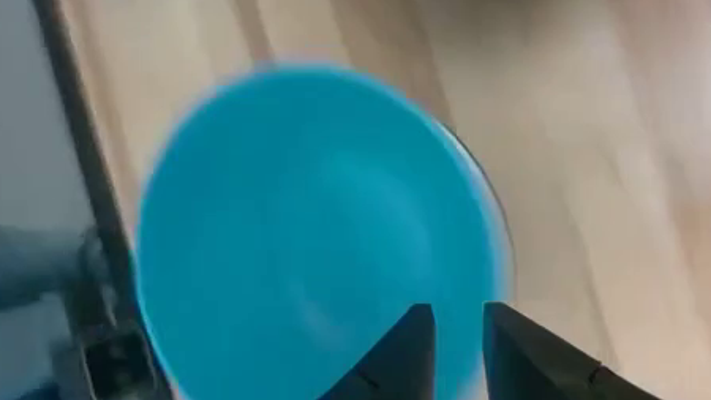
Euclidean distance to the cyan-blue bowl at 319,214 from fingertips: 5.3 inches
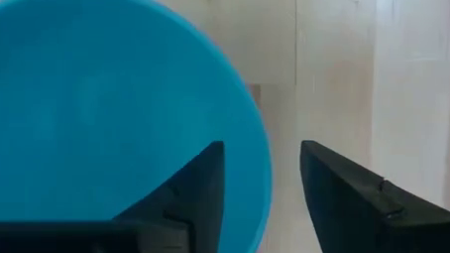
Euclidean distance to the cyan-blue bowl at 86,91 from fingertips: 4.6 inches
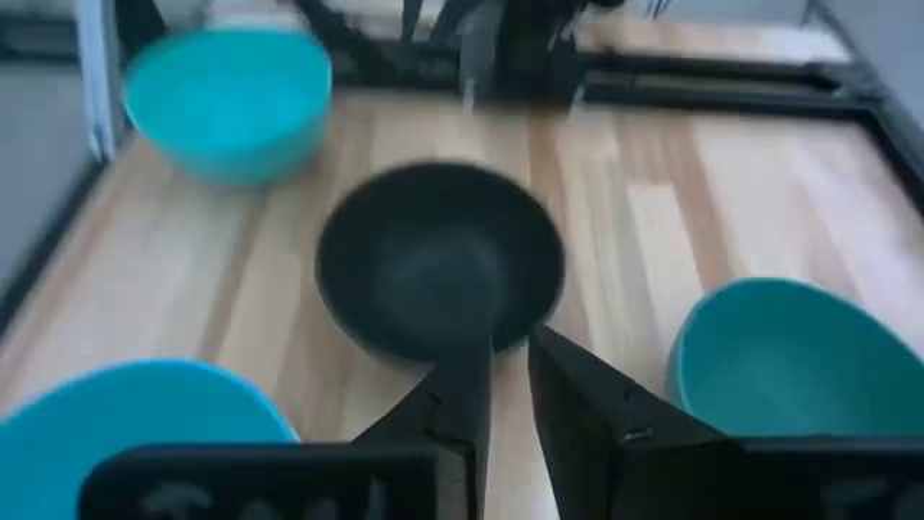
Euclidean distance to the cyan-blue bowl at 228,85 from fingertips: 15.9 inches
